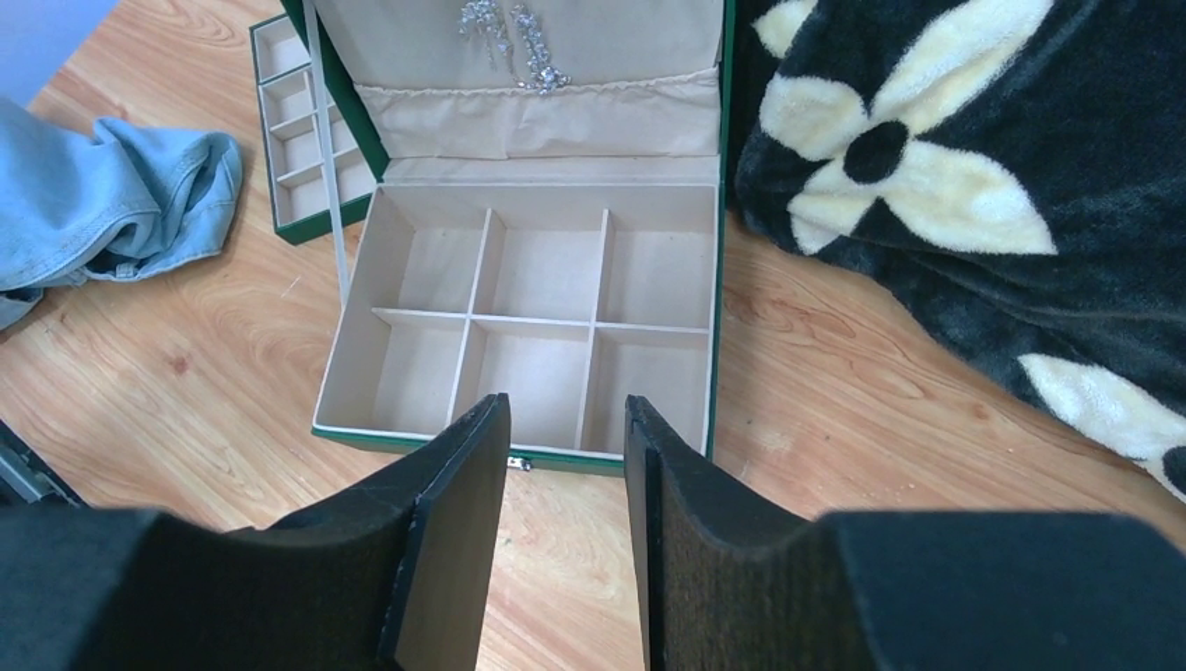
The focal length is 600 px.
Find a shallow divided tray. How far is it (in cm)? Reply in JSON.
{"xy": [533, 287], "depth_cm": 41.3}
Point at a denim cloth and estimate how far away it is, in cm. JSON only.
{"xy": [116, 199], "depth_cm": 43.1}
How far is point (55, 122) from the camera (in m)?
0.57
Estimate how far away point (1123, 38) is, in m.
0.21
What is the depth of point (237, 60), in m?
0.55
